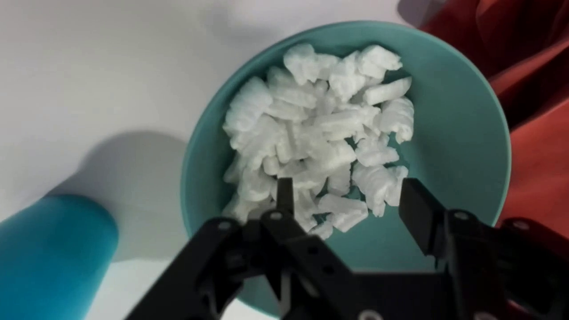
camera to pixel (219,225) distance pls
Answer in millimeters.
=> Maybe 114 millimeters.
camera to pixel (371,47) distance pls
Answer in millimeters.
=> Maybe 166 millimeters.
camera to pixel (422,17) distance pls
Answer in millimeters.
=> Maybe 196 millimeters.
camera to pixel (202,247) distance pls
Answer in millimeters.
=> Maybe 103 millimeters.
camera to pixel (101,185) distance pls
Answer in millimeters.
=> Maybe 218 millimeters.
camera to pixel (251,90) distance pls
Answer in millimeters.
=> Maybe 157 millimeters.
